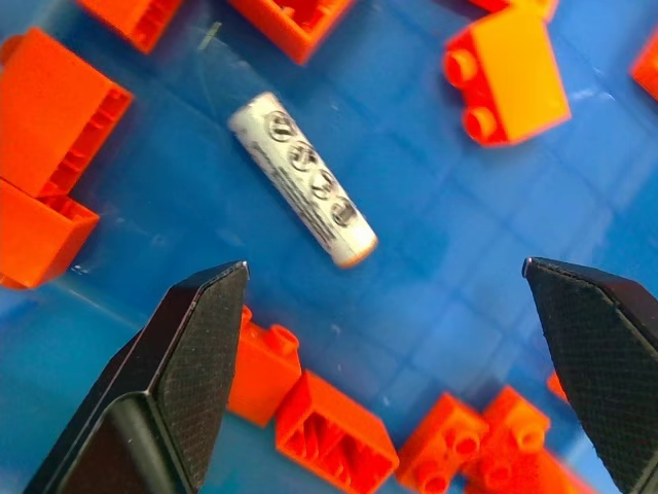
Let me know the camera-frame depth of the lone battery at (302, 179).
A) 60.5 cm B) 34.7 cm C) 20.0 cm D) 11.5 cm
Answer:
D) 11.5 cm
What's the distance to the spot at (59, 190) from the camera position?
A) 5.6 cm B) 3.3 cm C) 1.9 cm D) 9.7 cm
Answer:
D) 9.7 cm
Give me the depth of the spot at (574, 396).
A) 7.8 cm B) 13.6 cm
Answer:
A) 7.8 cm
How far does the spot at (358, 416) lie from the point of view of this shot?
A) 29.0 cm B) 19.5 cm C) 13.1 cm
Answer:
C) 13.1 cm
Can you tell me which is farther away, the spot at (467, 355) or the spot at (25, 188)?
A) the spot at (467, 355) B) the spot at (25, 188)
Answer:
A) the spot at (467, 355)
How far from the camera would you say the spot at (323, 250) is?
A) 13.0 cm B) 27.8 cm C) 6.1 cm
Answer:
A) 13.0 cm
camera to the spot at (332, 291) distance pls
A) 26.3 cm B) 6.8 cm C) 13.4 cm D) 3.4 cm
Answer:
C) 13.4 cm
